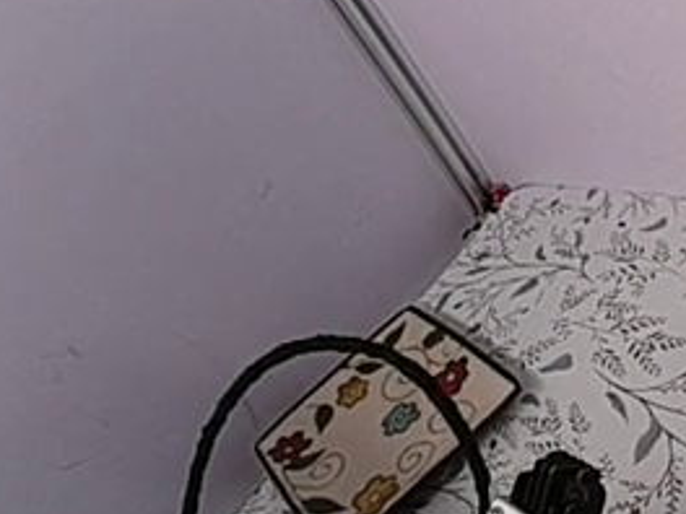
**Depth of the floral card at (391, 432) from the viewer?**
I'd say 0.763 metres.

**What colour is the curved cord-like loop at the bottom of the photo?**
The curved loop is black.

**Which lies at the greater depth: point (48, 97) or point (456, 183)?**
Point (456, 183) is the more distant one.

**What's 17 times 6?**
17 times 6 is 102.

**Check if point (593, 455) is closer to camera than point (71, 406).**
yep

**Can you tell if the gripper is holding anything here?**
No, the gripper's jaws aren't clearly in view, so I can't tell if it's holding anything.

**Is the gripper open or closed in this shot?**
It can't be determined, because the gripper's jaws aren't clearly visible.

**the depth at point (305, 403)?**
Estimated at 0.857 metres.

